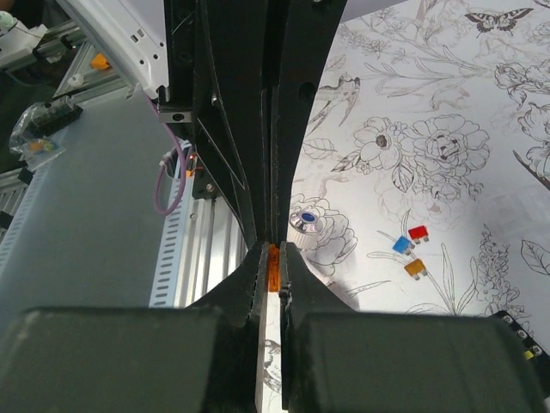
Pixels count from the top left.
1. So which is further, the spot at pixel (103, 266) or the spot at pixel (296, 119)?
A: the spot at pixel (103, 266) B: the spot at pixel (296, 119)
A
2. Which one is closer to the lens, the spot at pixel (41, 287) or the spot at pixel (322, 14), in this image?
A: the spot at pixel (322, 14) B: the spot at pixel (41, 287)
A
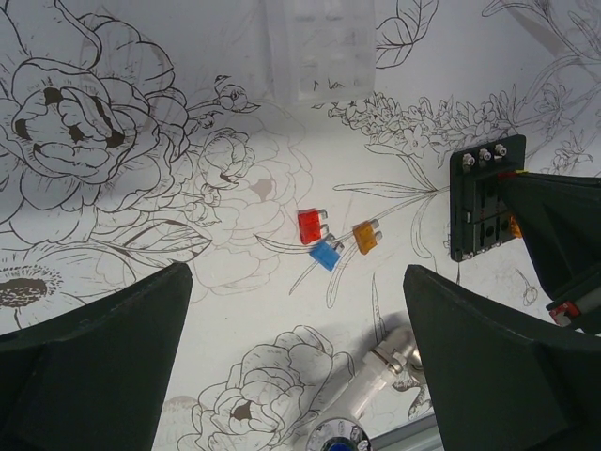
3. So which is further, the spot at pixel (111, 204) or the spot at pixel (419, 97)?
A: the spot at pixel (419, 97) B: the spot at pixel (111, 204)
A
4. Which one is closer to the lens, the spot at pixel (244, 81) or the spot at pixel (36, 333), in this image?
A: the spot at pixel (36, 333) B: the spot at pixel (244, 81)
A
